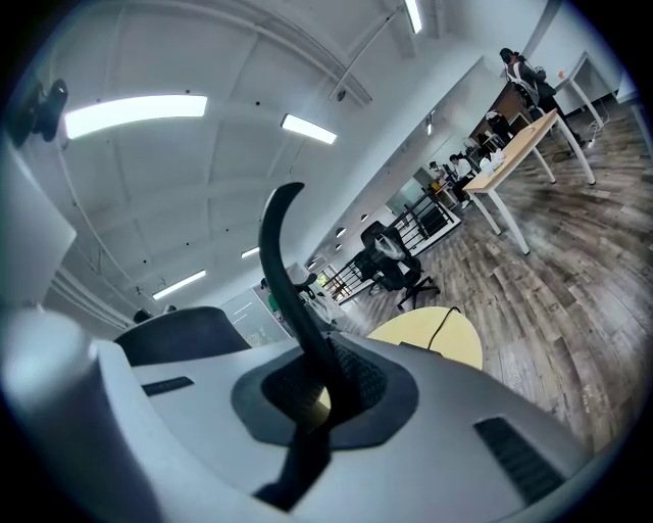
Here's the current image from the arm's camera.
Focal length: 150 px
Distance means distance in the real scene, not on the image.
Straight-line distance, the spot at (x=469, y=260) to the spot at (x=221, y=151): 4.1 m.
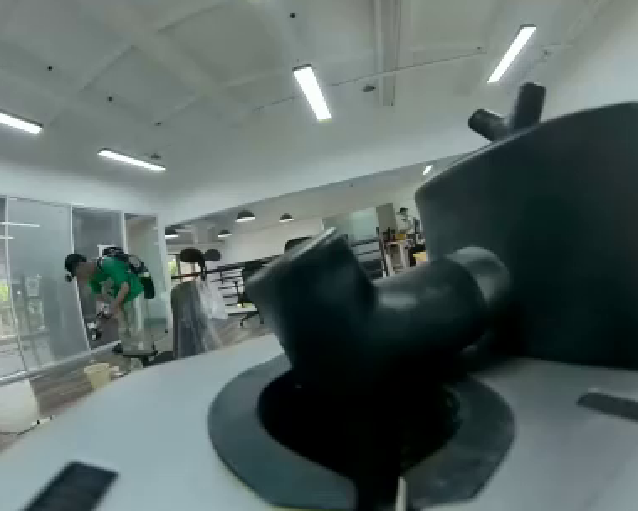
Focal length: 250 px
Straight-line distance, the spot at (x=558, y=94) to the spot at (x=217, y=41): 5.7 m.
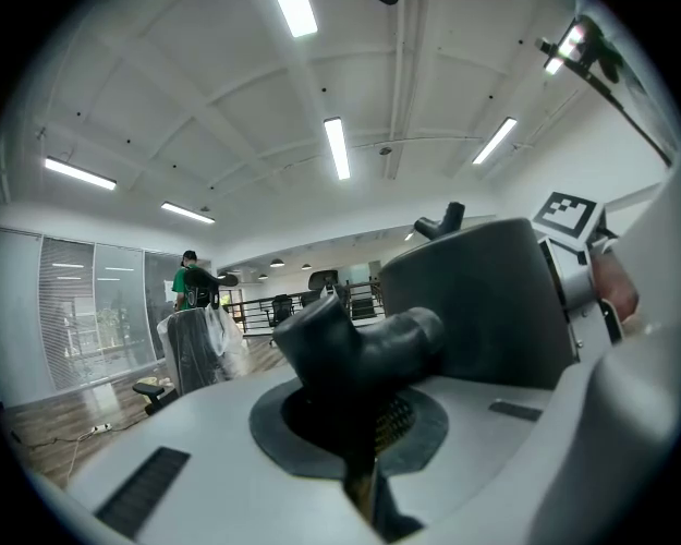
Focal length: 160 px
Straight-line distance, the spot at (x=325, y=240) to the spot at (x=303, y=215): 0.8 m.
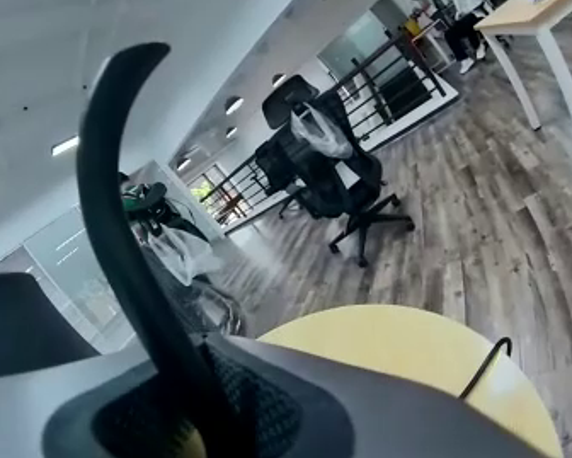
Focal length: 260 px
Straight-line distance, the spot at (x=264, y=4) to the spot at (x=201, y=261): 3.3 m.
